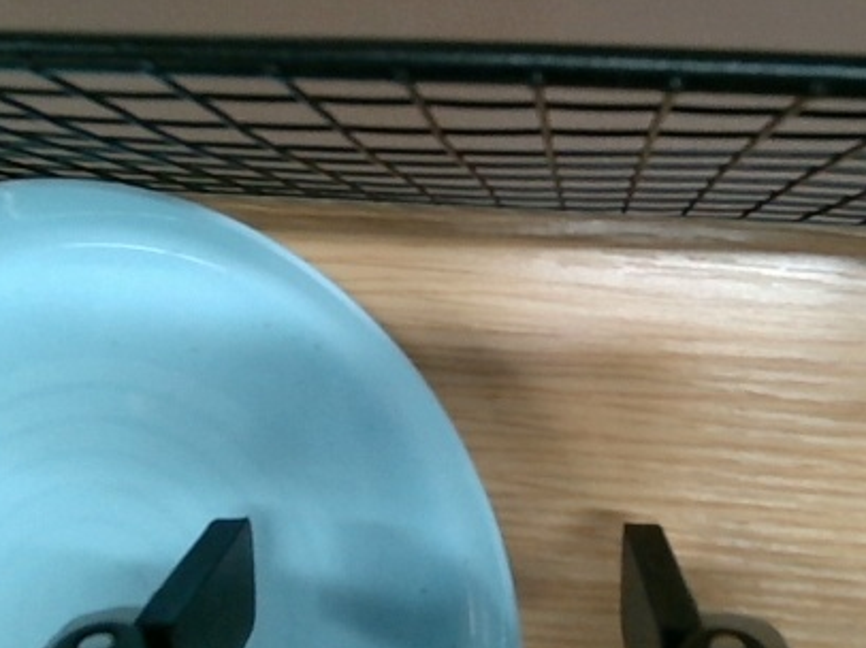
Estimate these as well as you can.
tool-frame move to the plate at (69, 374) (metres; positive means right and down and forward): -0.080, -0.034, 0.014
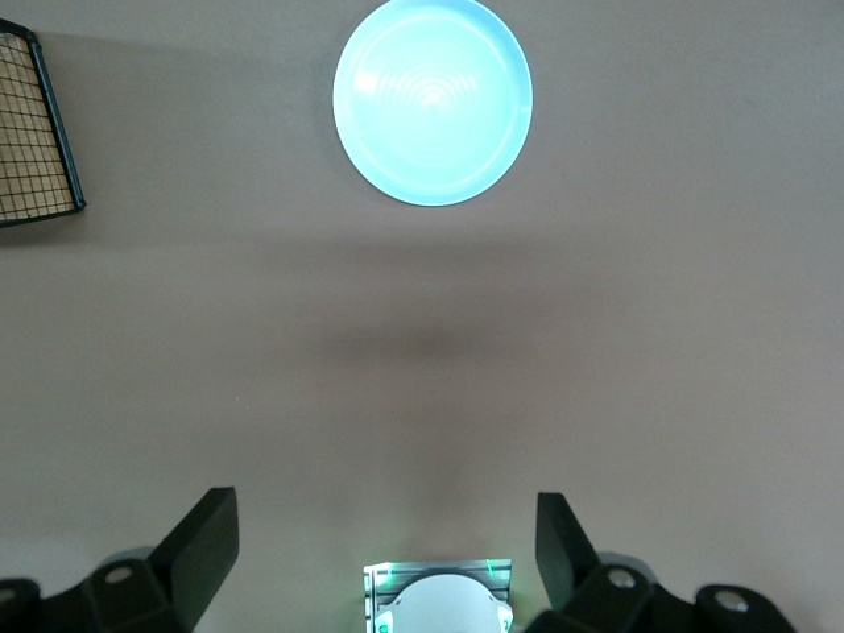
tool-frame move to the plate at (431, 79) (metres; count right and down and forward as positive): 0.020, -0.244, 0.339
